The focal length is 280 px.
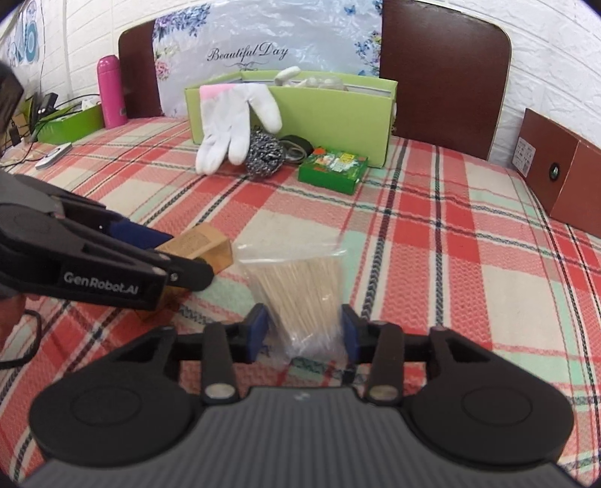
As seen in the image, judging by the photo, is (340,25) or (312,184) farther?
(340,25)

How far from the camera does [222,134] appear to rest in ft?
0.972

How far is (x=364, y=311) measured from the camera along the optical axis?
0.559 ft

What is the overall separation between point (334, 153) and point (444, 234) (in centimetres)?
14.9

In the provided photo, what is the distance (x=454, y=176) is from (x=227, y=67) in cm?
43.7

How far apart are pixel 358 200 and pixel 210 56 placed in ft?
1.408

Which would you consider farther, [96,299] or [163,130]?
[163,130]

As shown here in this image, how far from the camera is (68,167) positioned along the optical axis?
35.7 cm

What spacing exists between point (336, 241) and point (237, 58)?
42.0 cm

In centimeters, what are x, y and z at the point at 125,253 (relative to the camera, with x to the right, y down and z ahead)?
(-8.1, 0.5, 11.1)

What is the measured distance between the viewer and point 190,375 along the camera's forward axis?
0.125 metres

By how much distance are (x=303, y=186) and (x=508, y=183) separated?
0.285 meters

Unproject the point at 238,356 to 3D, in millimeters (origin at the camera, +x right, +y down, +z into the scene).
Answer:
(-22, 40, 90)

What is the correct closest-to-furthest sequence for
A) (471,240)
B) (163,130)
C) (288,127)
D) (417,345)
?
(417,345), (471,240), (288,127), (163,130)

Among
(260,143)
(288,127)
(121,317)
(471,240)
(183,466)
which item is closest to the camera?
(183,466)

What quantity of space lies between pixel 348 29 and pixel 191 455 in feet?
1.601

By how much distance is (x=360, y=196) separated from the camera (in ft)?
0.897

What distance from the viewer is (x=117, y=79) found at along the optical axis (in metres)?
0.485

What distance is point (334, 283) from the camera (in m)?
0.146

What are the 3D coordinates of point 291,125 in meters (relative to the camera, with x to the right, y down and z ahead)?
(-0.012, -0.140, 0.311)

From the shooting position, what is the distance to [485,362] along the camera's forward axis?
6.4 centimetres

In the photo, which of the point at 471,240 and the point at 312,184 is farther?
the point at 312,184

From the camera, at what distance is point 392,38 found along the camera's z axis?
325 millimetres
